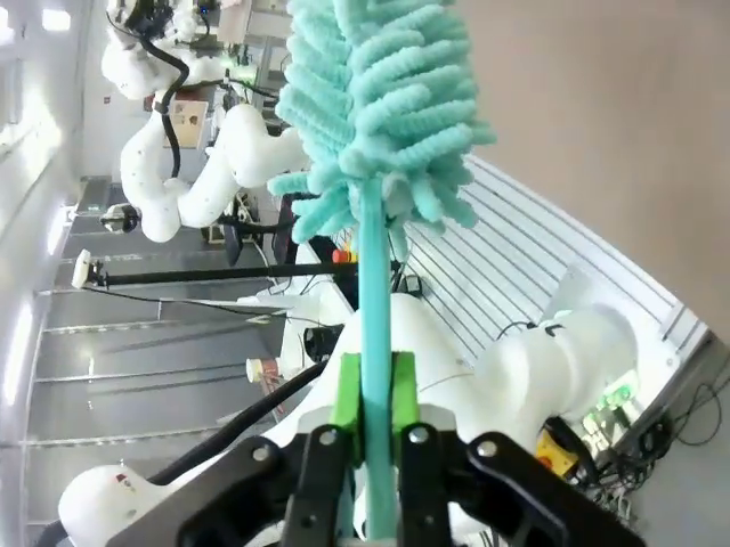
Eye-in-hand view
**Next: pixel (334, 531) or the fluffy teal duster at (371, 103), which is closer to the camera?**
pixel (334, 531)

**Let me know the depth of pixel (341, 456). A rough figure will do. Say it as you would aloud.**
nine centimetres

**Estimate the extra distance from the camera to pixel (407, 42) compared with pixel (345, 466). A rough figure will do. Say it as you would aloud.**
two centimetres

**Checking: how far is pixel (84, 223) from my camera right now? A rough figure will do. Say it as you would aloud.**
four hundred forty-eight centimetres

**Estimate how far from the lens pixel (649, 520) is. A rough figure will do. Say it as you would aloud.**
one hundred four centimetres

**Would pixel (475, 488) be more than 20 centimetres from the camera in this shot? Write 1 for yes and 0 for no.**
0

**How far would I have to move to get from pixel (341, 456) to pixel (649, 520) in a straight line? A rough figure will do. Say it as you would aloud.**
one hundred sixty-one centimetres

